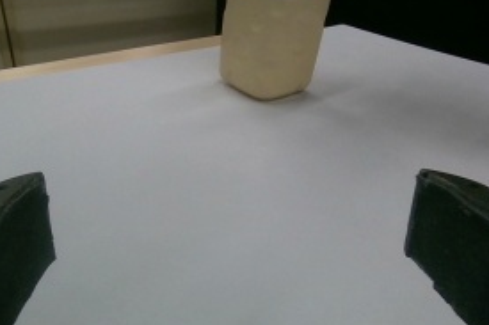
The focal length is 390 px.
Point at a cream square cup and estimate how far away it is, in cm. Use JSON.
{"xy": [274, 13], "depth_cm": 34.2}
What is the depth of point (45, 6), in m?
1.39
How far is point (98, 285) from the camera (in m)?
0.20
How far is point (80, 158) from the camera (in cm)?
28.9
